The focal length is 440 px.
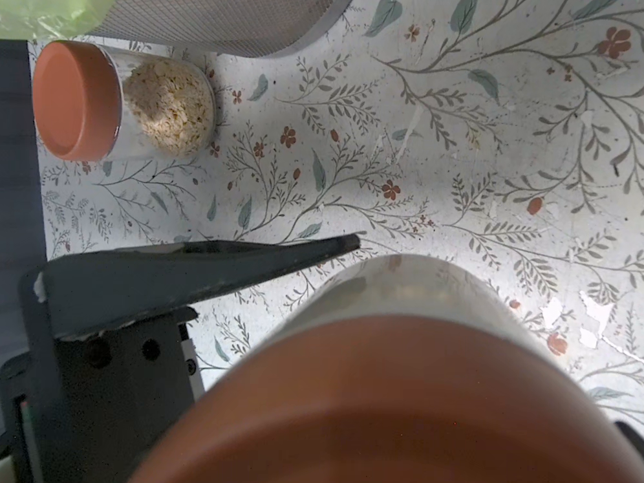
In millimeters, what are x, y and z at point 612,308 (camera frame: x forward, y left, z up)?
(227, -167, -36)

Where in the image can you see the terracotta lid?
(394, 458)

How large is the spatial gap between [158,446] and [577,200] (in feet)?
0.782

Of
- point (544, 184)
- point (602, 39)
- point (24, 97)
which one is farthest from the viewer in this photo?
point (24, 97)

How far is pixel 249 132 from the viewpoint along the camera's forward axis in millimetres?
396

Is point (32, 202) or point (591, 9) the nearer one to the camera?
point (591, 9)

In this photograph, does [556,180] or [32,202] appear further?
[32,202]

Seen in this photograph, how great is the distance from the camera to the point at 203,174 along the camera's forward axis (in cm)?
44.4

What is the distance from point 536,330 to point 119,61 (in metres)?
0.357

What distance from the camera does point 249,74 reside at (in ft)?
1.266

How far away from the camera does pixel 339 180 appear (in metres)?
0.341

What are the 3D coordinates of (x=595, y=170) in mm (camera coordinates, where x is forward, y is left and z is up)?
(220, -155, 37)

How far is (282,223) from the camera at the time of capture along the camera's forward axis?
38.7cm

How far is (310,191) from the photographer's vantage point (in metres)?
0.361

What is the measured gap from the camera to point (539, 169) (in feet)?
0.788

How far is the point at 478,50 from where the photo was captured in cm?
25.2

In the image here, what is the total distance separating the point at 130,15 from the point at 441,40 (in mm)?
179
